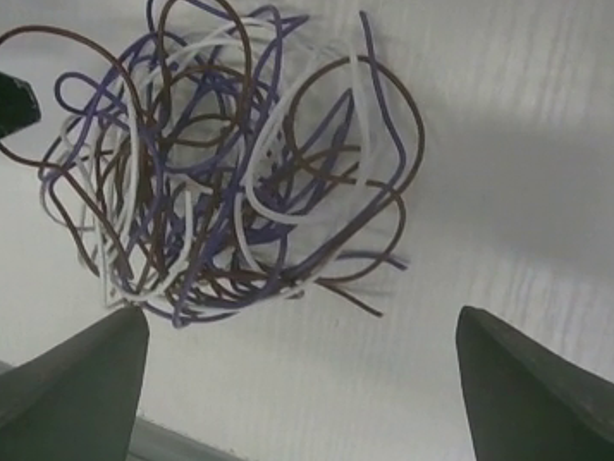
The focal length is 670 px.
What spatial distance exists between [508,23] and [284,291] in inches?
4.56

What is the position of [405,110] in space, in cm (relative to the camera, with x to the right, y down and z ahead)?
(3.2, -3.8, 21.5)

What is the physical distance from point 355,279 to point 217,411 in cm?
8.8

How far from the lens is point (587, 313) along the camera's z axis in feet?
0.672

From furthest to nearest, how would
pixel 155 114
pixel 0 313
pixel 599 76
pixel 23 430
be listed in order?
pixel 0 313, pixel 155 114, pixel 599 76, pixel 23 430

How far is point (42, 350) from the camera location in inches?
12.21

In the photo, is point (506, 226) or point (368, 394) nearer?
point (506, 226)

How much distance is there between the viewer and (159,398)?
0.286m

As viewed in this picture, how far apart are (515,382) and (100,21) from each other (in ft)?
0.698

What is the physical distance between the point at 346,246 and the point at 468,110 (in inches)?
2.41

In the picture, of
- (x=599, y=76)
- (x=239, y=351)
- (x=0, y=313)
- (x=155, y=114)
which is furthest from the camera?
(x=0, y=313)

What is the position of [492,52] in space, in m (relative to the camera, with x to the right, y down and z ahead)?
(0.056, -0.053, 0.201)

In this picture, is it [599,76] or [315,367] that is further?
[315,367]

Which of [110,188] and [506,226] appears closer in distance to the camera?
[506,226]

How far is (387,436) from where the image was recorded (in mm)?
243

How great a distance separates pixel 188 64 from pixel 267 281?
0.082m

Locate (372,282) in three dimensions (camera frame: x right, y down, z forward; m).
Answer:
(0.023, 0.018, 0.232)

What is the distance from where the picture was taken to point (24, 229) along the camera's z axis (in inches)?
11.71

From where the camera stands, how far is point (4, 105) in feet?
0.649

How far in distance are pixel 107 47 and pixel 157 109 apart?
1.56 inches

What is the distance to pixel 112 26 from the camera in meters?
0.255

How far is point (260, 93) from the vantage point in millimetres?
228

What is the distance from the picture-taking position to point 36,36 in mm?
271
